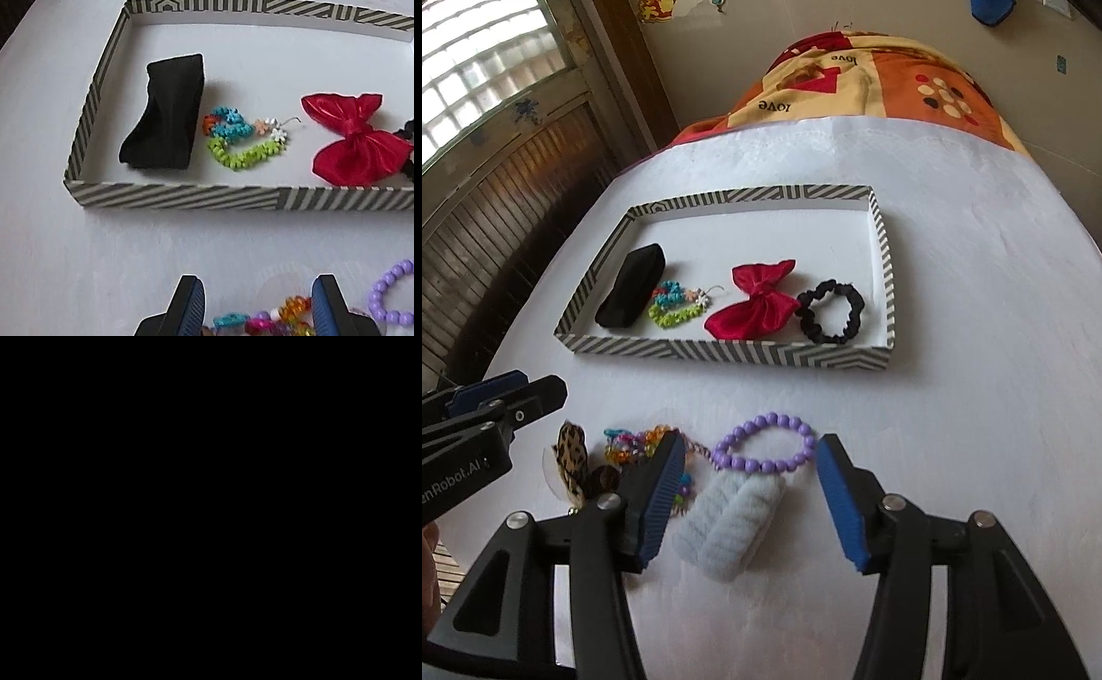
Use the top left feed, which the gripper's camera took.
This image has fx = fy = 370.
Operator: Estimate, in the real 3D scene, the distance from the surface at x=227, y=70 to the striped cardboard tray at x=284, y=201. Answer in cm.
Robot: 15.4
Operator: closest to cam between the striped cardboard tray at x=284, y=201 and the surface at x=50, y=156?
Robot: striped cardboard tray at x=284, y=201
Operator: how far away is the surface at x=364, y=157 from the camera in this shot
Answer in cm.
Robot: 25.4
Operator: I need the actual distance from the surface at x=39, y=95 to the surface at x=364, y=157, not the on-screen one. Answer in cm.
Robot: 30.1
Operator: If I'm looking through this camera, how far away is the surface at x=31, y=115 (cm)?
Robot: 32.1
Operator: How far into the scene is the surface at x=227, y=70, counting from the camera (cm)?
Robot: 34.0
